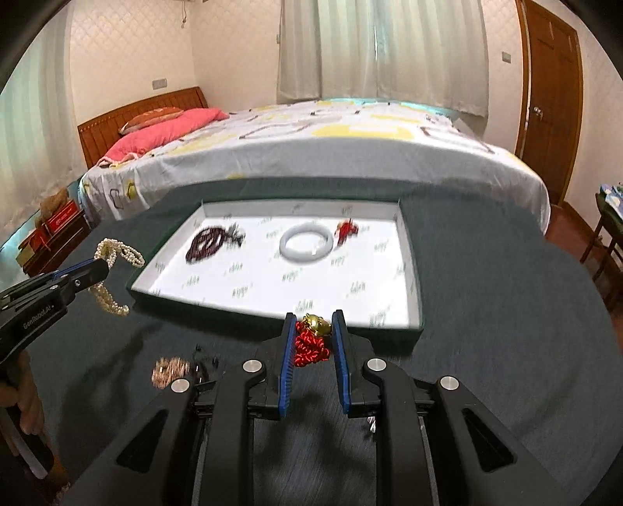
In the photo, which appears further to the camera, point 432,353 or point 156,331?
point 156,331

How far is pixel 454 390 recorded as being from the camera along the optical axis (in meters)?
0.057

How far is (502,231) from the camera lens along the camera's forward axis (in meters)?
0.319

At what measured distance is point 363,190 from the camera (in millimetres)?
447

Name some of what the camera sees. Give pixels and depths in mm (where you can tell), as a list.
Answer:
- gold bead (317, 325): 119 mm
- white-lined tray (413, 296): 211 mm
- white bangle (307, 243)
- dark table (506, 311): 200 mm
- red charm (347, 230): 310 mm

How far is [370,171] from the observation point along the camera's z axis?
1.631ft

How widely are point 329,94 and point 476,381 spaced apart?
75.91 inches

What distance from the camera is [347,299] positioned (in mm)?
239

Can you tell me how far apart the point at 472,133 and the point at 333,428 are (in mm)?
2109

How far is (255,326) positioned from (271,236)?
159 mm

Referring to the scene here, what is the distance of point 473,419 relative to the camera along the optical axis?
4.5 centimetres

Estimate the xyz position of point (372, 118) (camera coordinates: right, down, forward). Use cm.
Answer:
(21.1, -51.9, 74.4)

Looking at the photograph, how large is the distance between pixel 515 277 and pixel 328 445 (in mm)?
300

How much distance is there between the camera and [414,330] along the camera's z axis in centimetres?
16.9

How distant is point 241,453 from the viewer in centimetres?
4.0

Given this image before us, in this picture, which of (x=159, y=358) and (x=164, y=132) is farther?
(x=164, y=132)

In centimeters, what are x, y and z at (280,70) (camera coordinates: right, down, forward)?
(-27.9, -154.2, 146.1)

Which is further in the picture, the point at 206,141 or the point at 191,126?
the point at 191,126
